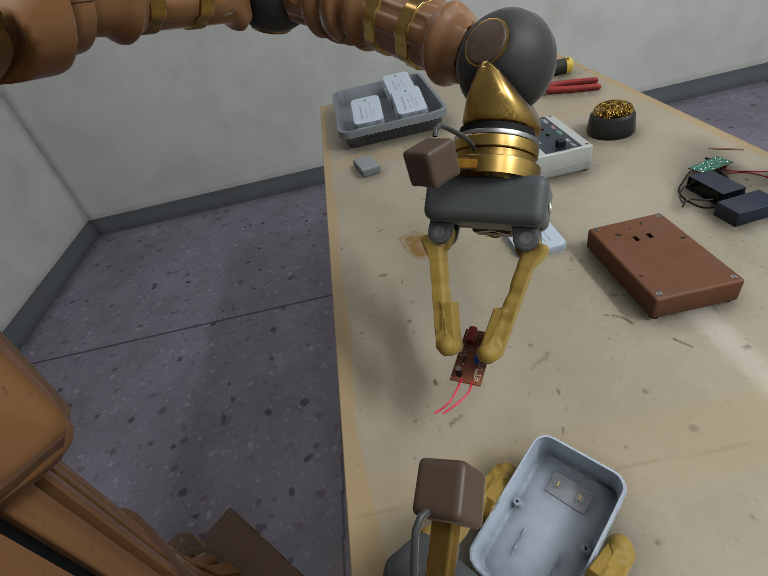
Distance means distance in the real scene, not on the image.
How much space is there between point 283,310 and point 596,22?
2.07 meters

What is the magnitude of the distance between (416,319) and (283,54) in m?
2.06

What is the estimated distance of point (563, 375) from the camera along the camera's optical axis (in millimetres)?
402

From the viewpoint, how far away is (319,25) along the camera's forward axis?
441 mm

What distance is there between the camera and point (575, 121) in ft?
2.65

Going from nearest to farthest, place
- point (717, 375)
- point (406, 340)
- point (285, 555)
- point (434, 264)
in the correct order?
1. point (434, 264)
2. point (717, 375)
3. point (406, 340)
4. point (285, 555)

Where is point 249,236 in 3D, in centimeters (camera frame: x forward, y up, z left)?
(223.2, 25.6, 66.9)

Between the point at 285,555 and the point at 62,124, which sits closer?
the point at 285,555

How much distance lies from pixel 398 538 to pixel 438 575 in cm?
14.2

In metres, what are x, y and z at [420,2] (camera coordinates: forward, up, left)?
(0.356, 0.227, -0.029)

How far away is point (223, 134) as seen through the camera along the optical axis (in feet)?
7.59

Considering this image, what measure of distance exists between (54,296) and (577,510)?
97.13 inches

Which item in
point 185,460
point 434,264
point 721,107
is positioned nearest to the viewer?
point 434,264

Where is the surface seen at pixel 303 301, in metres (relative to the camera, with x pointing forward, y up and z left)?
(1.754, -0.053, 0.315)

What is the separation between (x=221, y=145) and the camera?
2.35 metres

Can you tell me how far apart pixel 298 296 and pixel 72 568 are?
1.40 m

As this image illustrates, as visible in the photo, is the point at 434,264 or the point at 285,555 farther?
the point at 285,555

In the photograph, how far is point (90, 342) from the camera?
71.00 inches

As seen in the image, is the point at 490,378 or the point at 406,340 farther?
the point at 406,340

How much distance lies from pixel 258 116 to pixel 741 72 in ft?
8.62

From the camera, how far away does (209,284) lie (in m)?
1.97

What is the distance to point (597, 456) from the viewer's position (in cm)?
34.2

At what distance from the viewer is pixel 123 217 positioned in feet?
8.22
